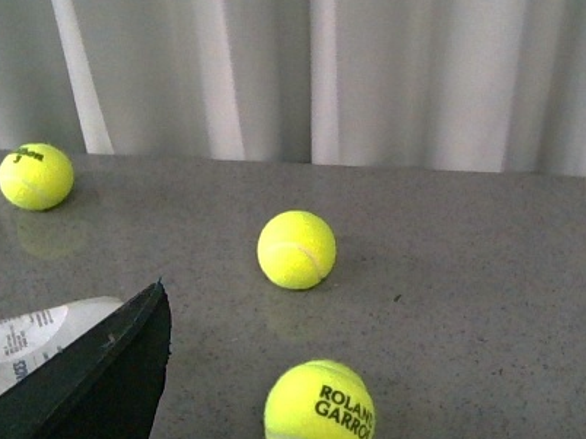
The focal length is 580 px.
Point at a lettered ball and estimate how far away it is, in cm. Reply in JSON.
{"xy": [319, 420], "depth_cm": 31.9}
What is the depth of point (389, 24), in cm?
62.6
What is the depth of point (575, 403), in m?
0.408
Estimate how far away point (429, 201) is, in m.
0.638
